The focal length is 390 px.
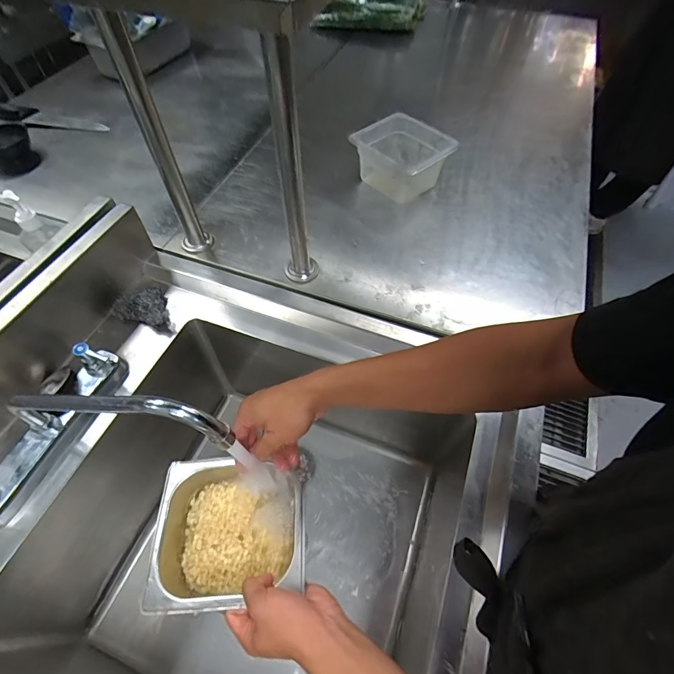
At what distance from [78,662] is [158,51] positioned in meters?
1.363

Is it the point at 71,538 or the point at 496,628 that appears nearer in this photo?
the point at 496,628

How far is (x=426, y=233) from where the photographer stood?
739 millimetres

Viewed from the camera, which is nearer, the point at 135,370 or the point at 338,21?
the point at 135,370

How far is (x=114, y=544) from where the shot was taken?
27.81 inches

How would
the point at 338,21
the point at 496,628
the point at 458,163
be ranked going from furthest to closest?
the point at 338,21, the point at 458,163, the point at 496,628

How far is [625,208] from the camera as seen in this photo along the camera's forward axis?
184.1 cm

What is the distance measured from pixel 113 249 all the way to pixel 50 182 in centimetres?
36.5

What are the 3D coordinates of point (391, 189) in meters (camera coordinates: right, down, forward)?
(0.111, -0.300, 0.795)

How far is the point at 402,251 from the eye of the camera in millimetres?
723

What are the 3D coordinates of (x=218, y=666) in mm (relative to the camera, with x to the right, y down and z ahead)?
(-191, 533, 632)

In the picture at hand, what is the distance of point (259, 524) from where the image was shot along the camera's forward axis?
1.578 feet

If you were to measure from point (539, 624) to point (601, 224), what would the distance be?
2.080 meters

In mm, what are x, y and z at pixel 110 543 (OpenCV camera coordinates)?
(-408, 372, 703)

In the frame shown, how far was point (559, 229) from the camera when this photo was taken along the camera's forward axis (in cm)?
75.1

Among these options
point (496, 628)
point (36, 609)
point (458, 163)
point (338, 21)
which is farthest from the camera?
point (338, 21)

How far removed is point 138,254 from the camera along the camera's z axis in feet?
2.364

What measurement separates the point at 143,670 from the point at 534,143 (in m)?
1.268

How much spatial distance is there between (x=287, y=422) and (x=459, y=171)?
2.344ft

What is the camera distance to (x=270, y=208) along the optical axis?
0.781 metres

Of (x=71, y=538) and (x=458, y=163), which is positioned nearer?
(x=71, y=538)

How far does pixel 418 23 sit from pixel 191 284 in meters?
1.160

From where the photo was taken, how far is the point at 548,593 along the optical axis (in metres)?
0.291
